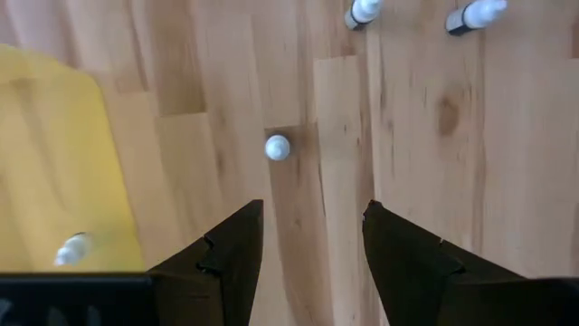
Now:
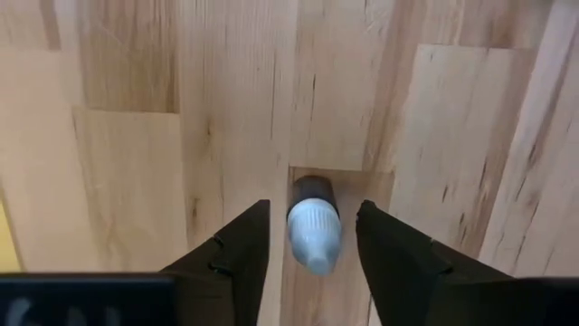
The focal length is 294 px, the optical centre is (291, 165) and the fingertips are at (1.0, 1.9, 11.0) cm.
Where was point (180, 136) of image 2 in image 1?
[208, 126]
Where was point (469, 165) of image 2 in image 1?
[352, 112]
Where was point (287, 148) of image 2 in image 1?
[261, 119]
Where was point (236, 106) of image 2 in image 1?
[233, 101]
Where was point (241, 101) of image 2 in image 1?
[235, 98]
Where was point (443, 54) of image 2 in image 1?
[325, 64]
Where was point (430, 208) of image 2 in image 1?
[340, 139]
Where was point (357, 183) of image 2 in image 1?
[300, 132]
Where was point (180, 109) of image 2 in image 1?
[207, 108]
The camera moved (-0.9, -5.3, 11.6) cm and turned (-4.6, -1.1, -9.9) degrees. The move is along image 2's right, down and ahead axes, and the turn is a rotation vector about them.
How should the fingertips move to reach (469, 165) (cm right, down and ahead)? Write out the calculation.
Same point in image 1: (352, 112)
Lens distortion: small
With the camera's turn undone = (352, 112) rotated by (4.6, 1.1, 9.9) degrees = (369, 99)
Shift in x = 369 - 469 = -100 px
Pixels from centre = 369 - 291 = 78 px
Depth = (focal length * move right - pixels from centre * move ahead) / shift = (294 * (-0.9) - 78 * 11.6) / (-100) = (-264.6 - 904.8) / (-100) = -1169.4 / (-100) = 11.7 cm
Right of the camera = (x - centre x) * depth / focal length = (469 - 291) * 11.7 / 294 = 7.1 cm
Down from the camera = (y - centre y) * depth / focal length = (165 - 165) * 11.7 / 294 = 0.0 cm
From the fingertips = (right, down, depth) - fingertips = (7.1, 0.0, 11.7) - (1.0, 1.9, 11.0) = (6.1, -1.9, 0.7) cm
Would the fingertips close on that exact spot? no
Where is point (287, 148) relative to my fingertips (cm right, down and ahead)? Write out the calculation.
Same point in image 1: (261, 119)
Lens distortion: small
With the camera's turn undone = (261, 119) rotated by (4.6, 1.1, 9.9) degrees = (277, 91)
Shift in y = 91 - 148 = -57 px
Pixels from centre = 91 - 165 = -74 px
Depth = (focal length * move down - pixels from centre * move ahead) / shift = (294 * (-5.3) - (-74) * 11.6) / (-57) = (-1558.2 - (-858.4)) / (-57) = -699.8 / (-57) = 12.3 cm
Right of the camera = (x - centre x) * depth / focal length = (287 - 291) * 12.3 / 294 = -0.2 cm
Down from the camera = (y - centre y) * depth / focal length = (148 - 165) * 12.3 / 294 = -0.7 cm
From the fingertips = (right, down, depth) - fingertips = (-0.2, -0.7, 12.3) - (1.0, 1.9, 11.0) = (-1.2, -2.6, 1.3) cm
Would the fingertips close on that exact spot? no
